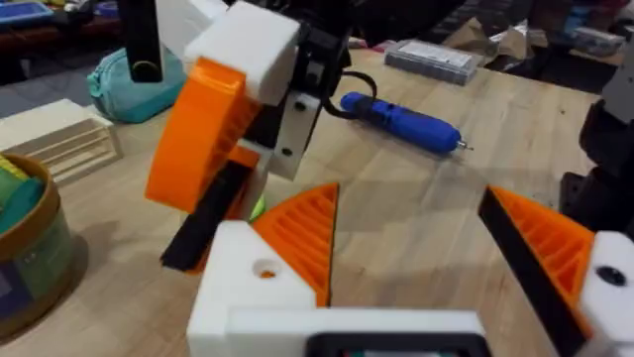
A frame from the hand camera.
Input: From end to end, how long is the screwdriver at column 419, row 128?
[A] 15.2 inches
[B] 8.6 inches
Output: B
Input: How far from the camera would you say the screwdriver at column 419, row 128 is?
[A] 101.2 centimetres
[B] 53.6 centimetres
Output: B
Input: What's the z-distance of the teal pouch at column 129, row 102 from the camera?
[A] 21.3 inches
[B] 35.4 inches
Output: A
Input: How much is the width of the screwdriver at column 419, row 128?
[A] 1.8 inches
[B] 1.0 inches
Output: A
